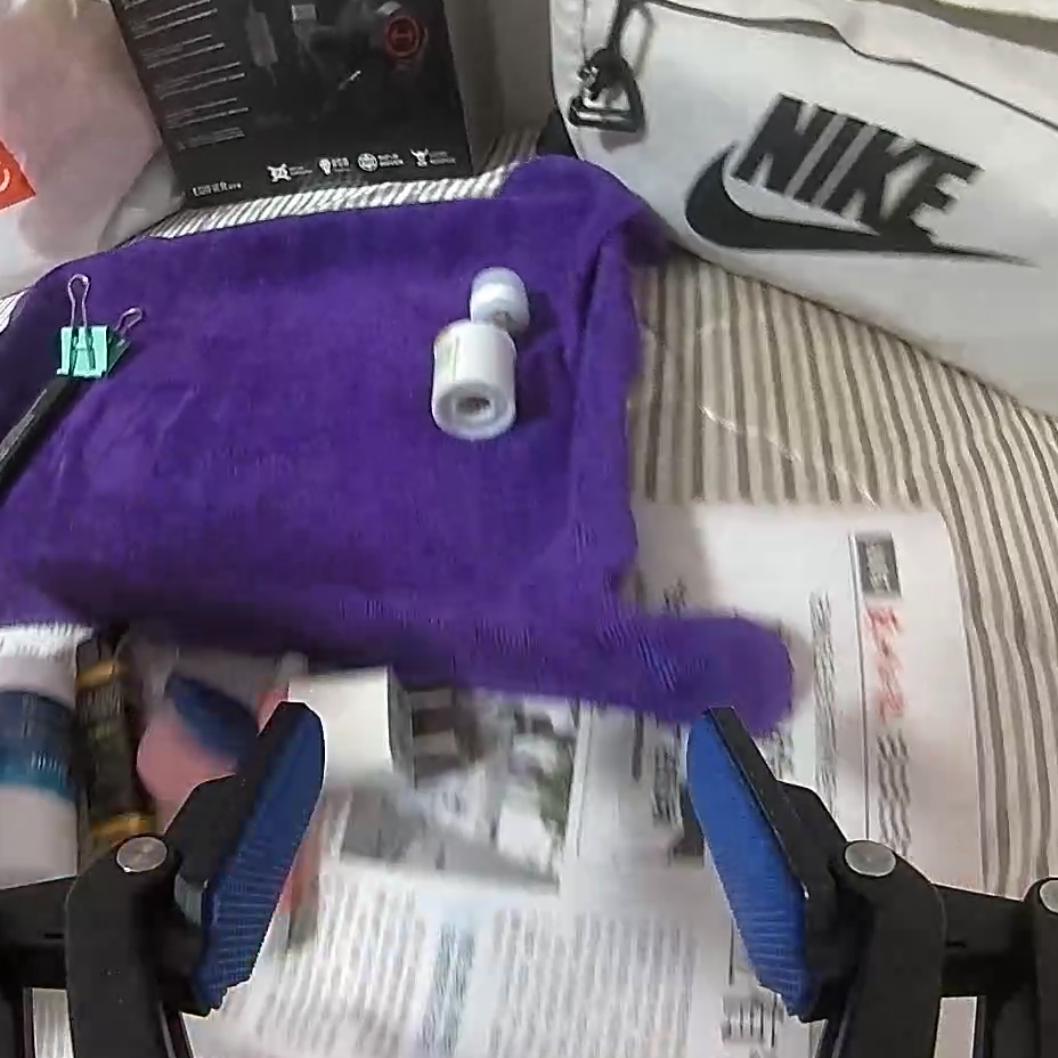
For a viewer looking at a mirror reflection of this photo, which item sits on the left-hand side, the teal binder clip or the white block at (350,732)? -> the white block
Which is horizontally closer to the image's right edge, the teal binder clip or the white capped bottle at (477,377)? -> the white capped bottle
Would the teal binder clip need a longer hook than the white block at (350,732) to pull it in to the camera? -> yes
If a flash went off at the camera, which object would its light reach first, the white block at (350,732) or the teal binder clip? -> the white block
